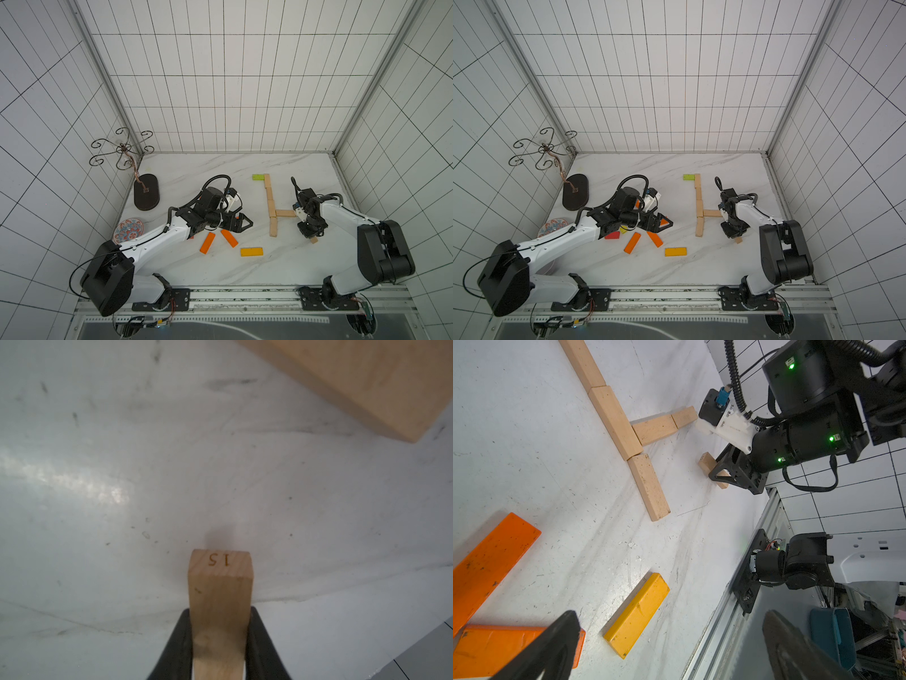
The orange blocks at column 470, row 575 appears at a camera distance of 14.1 cm.
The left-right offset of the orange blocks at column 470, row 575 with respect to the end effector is 14.5 cm to the left.
